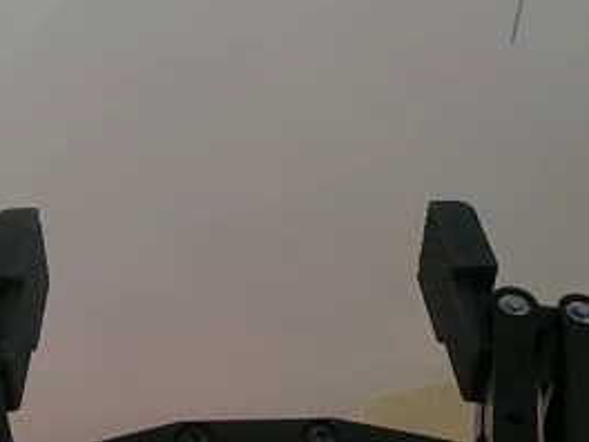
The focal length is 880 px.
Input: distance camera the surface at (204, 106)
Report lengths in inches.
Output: 21.9 in
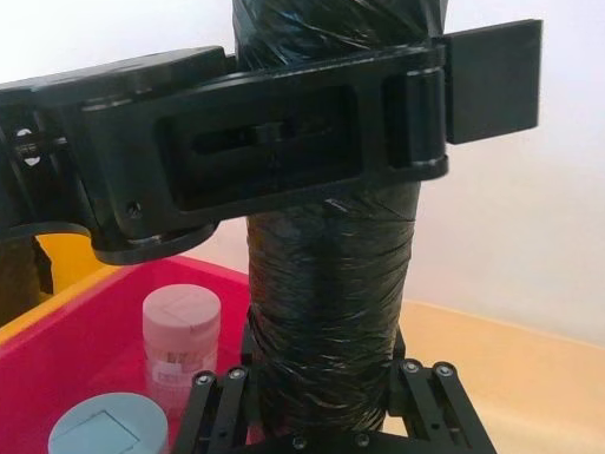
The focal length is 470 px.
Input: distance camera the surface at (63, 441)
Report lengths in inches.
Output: 7.7 in
